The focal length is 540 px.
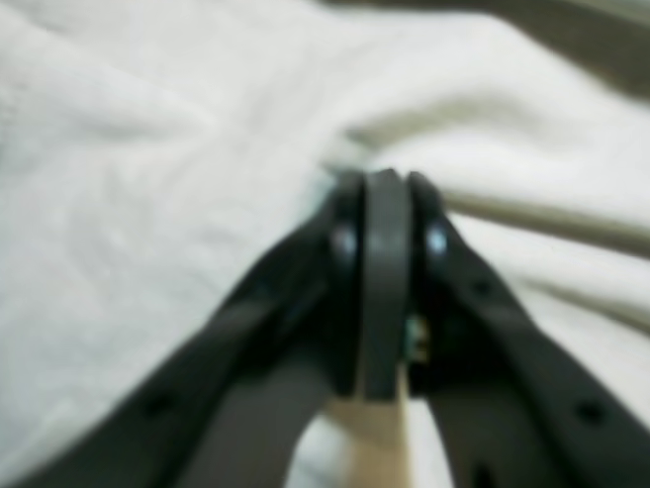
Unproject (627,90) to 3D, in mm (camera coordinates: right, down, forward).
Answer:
(73, -37, 122)

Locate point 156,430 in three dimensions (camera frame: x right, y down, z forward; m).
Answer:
(-0.018, 0.021, 0.062)

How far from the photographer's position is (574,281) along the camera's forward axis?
12.4 centimetres

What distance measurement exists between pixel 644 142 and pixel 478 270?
6.8 cm

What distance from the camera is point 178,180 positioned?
13.6 cm

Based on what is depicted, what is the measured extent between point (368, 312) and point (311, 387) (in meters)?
0.016

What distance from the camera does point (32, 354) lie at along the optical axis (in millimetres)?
140

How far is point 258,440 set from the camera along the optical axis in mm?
79

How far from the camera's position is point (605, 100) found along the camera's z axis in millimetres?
122

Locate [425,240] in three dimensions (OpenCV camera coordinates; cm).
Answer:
(1.8, -0.1, 9.5)

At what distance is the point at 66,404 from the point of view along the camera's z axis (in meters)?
0.138

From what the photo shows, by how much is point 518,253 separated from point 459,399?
51 mm

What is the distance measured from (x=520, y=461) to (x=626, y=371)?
0.263 ft

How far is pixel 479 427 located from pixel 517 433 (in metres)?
0.013

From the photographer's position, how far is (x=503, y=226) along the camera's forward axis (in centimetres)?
12.6

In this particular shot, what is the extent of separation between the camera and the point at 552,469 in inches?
2.26

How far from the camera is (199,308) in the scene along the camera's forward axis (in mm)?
135

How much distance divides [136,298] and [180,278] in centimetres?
1.2
